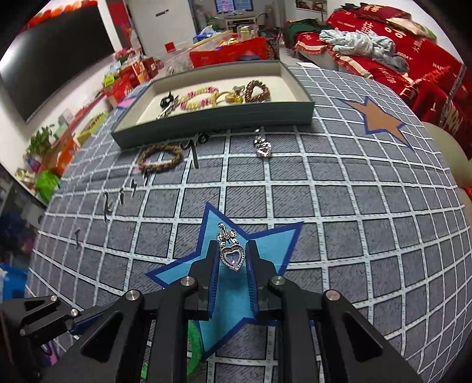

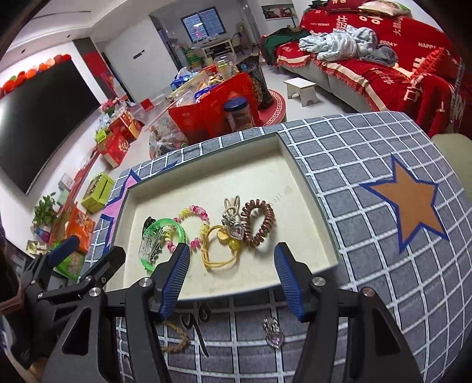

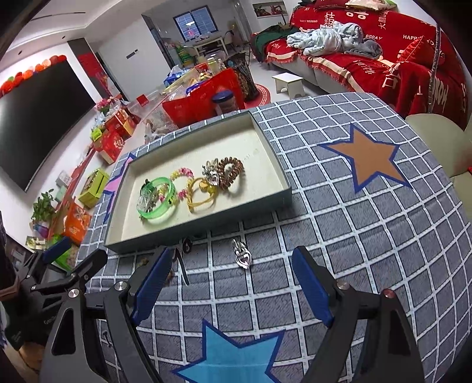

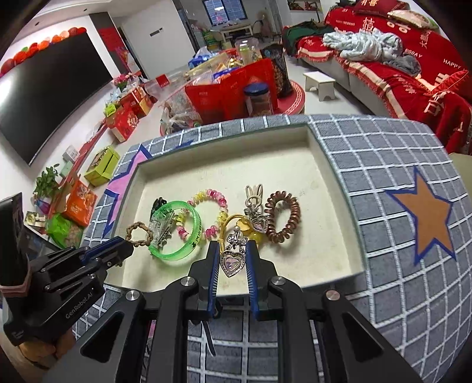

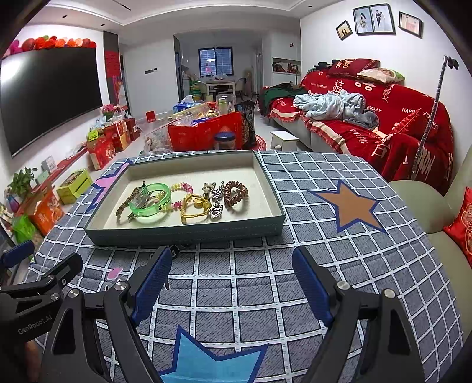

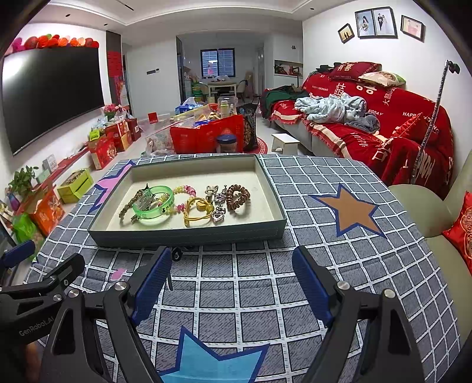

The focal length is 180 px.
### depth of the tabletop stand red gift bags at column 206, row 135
0.732 meters

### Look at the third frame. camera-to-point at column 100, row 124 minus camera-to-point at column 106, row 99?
-0.296 meters

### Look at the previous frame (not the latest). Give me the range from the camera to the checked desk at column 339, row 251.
0.206 meters

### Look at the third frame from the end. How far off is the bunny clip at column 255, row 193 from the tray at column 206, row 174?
0.085 meters

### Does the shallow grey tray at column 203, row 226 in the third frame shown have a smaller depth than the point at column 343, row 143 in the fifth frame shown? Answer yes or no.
yes

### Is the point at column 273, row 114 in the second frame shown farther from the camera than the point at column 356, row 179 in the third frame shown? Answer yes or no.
yes

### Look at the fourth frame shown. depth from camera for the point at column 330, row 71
1.114 meters

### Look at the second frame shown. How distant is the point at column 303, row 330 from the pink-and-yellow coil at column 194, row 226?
0.187 meters

